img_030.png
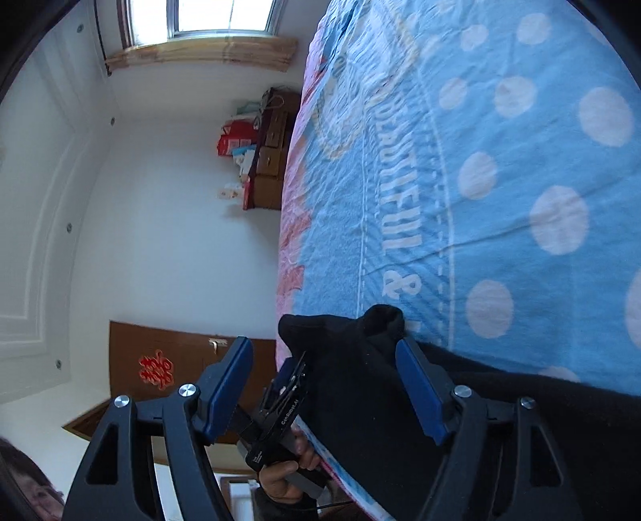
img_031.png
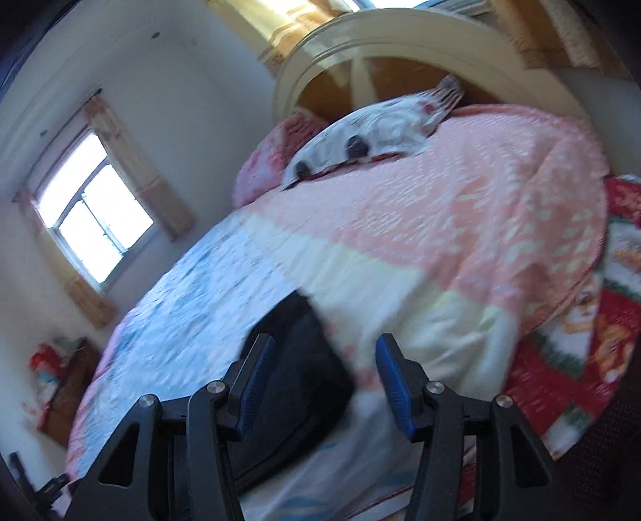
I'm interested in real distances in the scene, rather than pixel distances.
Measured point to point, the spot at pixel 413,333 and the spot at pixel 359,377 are 4 cm apart.
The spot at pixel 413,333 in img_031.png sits 11 cm from the camera.
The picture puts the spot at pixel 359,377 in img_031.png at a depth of 12 cm.
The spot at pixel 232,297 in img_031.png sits 41 cm from the camera.
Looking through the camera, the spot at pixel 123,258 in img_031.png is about 181 cm away.
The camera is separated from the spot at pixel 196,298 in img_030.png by 196 cm.
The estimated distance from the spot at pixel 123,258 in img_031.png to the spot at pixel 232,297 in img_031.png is 227 cm.
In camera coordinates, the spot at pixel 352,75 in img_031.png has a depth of 68 cm.
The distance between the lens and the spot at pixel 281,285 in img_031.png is 29 cm.
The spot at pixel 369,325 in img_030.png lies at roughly 19 cm from the camera.
